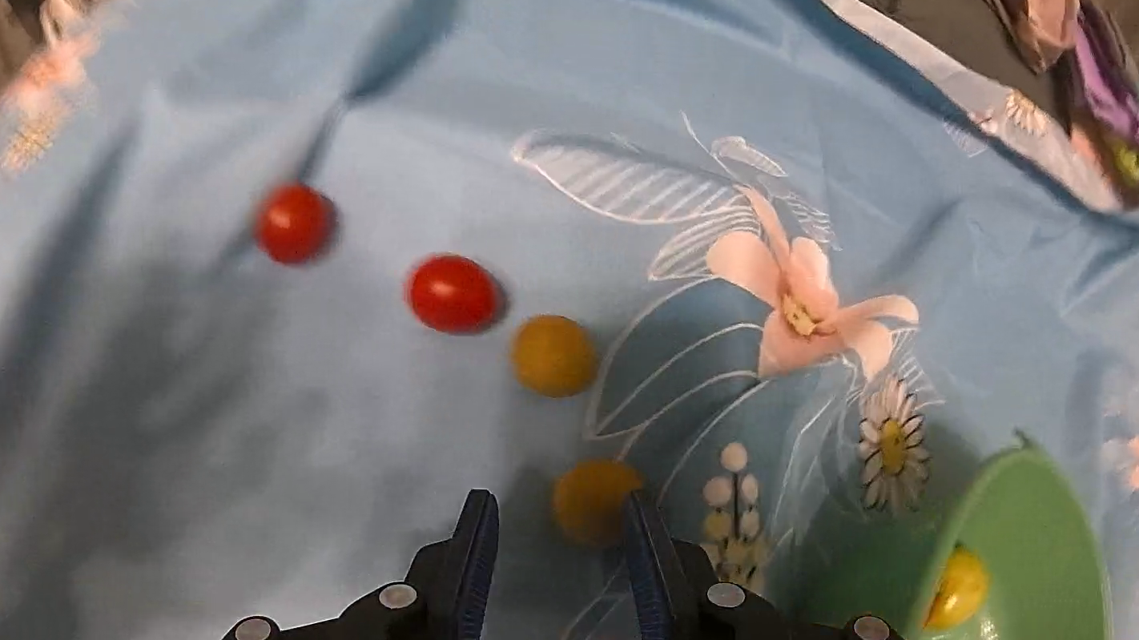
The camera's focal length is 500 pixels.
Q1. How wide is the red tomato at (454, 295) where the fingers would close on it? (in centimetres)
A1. 2.9 centimeters

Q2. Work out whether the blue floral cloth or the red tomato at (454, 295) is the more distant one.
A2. The blue floral cloth

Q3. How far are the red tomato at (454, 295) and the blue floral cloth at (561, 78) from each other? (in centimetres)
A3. 16.0 centimeters

